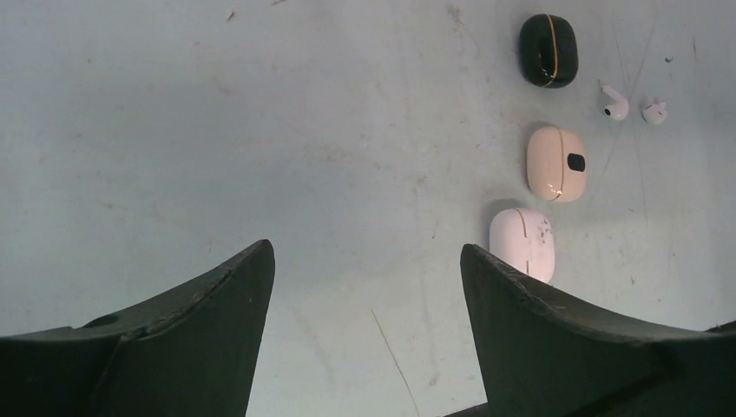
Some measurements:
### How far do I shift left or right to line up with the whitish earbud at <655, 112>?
That's 25.1cm right.

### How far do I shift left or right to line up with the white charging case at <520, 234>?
That's 9.8cm right.

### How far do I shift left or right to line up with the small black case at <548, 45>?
That's 12.9cm right.

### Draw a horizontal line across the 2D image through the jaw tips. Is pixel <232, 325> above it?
No.

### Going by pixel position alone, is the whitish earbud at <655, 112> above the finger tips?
Yes.

